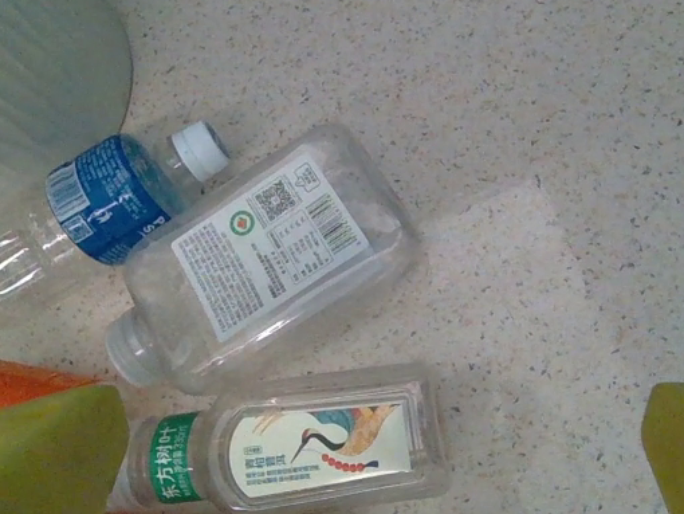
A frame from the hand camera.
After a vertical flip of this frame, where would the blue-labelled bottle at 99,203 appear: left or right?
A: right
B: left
B
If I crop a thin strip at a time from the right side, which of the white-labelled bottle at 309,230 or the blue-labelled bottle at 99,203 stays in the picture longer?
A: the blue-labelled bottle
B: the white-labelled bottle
A
